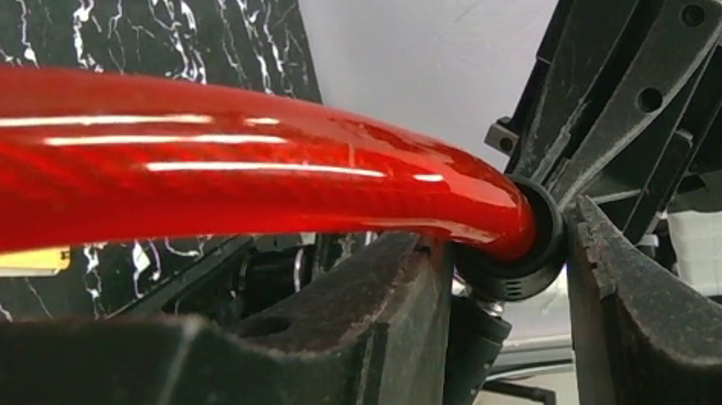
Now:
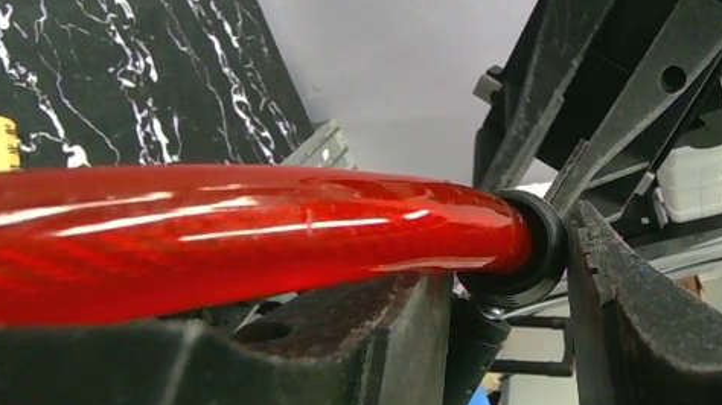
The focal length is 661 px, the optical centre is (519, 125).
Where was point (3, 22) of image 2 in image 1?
[84, 14]
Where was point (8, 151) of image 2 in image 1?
hidden
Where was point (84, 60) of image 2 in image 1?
[146, 60]
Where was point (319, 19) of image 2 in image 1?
[360, 56]
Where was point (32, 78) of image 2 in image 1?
[99, 70]
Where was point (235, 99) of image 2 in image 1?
hidden
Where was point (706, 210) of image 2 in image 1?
out of view
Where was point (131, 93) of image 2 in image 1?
hidden
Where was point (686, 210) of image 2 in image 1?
[699, 289]
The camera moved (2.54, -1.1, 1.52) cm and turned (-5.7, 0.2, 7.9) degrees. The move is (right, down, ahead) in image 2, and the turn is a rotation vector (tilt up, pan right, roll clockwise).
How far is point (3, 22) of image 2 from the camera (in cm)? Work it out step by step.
Same point in image 1: (84, 14)
Lens distortion: too large to triangulate
Depth by eye ≈ 42.5 cm
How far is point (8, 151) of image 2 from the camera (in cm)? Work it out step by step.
Same point in image 1: hidden, so can't triangulate
Depth by eye ≈ 39.0 cm
